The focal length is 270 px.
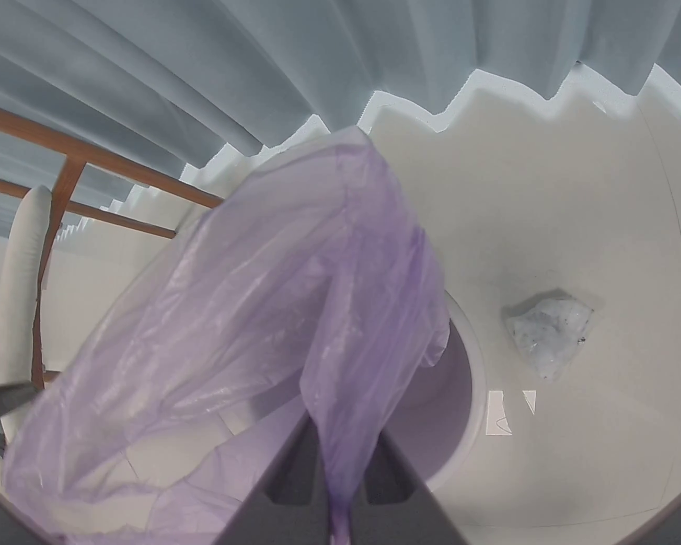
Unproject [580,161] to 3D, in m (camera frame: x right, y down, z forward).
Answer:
(0.413, -0.187, 0.346)

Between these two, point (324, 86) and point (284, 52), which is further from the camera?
point (324, 86)

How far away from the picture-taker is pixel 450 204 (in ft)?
1.437

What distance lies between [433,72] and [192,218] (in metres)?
0.716

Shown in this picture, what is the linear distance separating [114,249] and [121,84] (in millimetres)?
815

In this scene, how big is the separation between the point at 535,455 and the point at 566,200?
410 millimetres

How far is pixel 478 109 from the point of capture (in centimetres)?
43.4

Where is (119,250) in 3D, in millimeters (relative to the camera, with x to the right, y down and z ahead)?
(-895, -80, 911)

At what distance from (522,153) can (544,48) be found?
0.593 feet

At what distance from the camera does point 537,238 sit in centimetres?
36.9

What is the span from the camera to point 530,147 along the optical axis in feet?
1.271

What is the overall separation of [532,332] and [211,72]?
0.643 metres

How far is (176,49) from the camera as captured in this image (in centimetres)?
30.6

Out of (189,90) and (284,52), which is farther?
(189,90)

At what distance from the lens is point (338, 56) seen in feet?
1.258

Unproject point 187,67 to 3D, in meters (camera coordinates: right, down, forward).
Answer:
(-0.257, -0.337, 0.343)

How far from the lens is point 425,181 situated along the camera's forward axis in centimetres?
46.2

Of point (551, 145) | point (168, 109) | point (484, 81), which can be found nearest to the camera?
point (551, 145)

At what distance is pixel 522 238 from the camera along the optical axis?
38.0cm

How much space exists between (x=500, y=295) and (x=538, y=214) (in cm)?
14.8

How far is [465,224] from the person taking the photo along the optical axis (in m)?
0.422

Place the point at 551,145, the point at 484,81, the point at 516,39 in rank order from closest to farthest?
1. the point at 516,39
2. the point at 551,145
3. the point at 484,81

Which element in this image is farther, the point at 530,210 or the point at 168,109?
the point at 168,109
